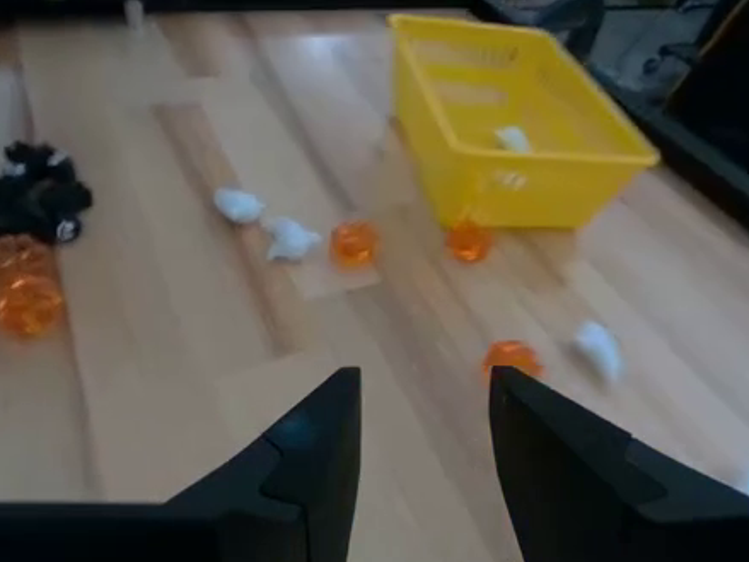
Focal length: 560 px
the yellow bin located at column 488, row 77 position wrt fingertips (metres; use signs: + is right and down and forward)	(0.069, -0.060, 0.313)
